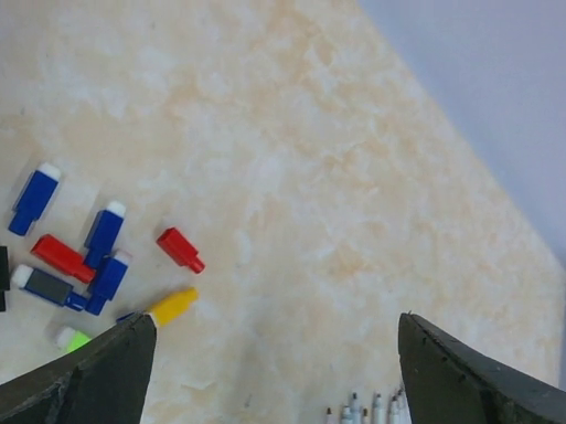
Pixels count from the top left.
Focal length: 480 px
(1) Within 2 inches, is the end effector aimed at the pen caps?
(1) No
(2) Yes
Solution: (1)
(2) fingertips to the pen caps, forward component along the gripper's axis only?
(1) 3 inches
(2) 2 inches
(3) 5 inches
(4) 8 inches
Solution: (1)
